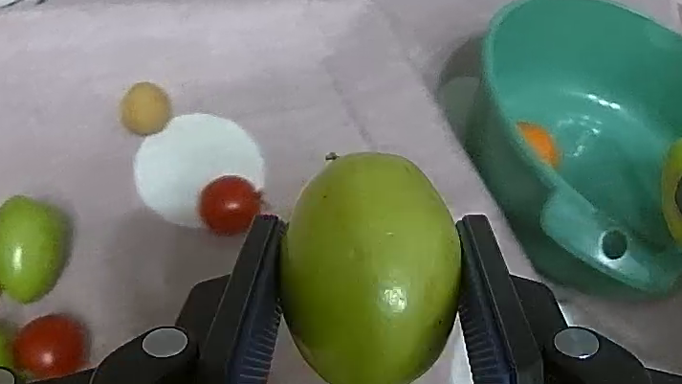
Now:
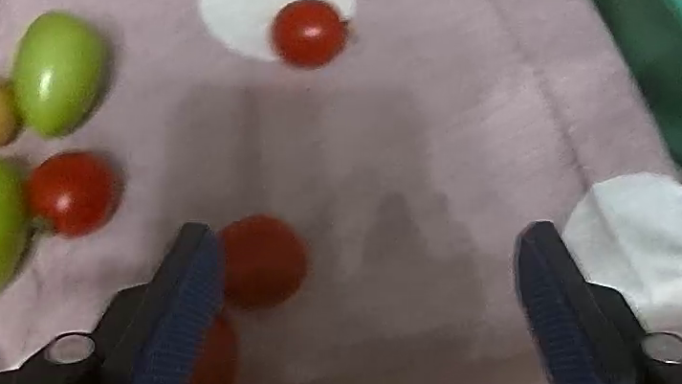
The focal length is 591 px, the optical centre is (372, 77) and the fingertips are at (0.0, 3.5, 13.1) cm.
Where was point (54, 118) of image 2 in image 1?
[28, 287]
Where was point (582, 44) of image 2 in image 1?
[457, 193]
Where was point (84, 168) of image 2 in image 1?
[60, 328]
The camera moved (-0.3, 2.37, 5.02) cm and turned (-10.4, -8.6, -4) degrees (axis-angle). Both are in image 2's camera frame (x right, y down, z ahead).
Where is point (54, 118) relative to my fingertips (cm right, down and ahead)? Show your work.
In image 1: (28, 287)
Lens distortion: too large to triangulate
Depth by eye ~ 18.3 cm
Right of the camera ~ -11.0 cm
Down from the camera ~ 1.4 cm
From the fingertips = (right, down, depth) - fingertips = (-11.0, 1.4, 18.3) - (0.0, 3.5, 13.1) = (-11.0, -2.1, 5.2) cm
If I closed now, would that point be between the fingertips? no
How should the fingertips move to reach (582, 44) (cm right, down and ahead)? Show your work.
In image 1: (457, 193)
Lens distortion: too large to triangulate
Depth by eye ~ 23.4 cm
Right of the camera ~ 8.7 cm
Down from the camera ~ -1.4 cm
From the fingertips = (right, down, depth) - fingertips = (8.7, -1.4, 23.4) - (0.0, 3.5, 13.1) = (8.7, -4.9, 10.3) cm
If I closed now, would that point be between the fingertips? no
